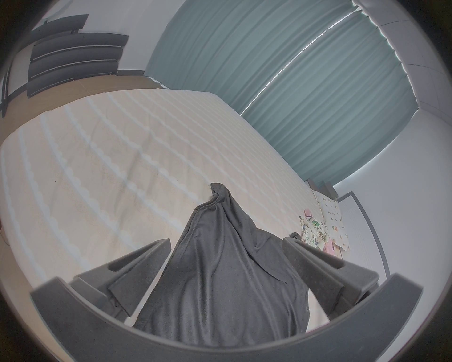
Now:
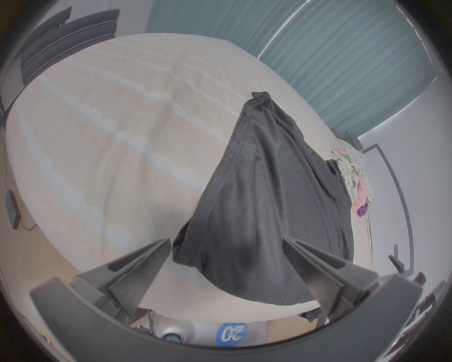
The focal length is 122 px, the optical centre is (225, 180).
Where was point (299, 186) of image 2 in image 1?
[235, 290]
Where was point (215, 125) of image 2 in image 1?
hidden
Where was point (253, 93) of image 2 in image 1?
[211, 185]
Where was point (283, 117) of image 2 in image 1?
[235, 214]
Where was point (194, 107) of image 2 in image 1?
[137, 230]
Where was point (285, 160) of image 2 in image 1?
[224, 268]
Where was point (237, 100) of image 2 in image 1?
[186, 206]
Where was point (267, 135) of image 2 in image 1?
[207, 247]
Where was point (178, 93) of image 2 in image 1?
[124, 213]
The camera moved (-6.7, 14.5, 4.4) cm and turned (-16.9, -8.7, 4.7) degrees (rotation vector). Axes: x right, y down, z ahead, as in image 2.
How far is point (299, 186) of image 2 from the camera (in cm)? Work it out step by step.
Match in image 1: (235, 290)
Lens distortion: too large to triangulate
Estimated depth ≈ 20.7 cm
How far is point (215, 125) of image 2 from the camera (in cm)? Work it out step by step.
Match in image 1: hidden, so can't triangulate
Estimated depth ≈ 16.6 cm
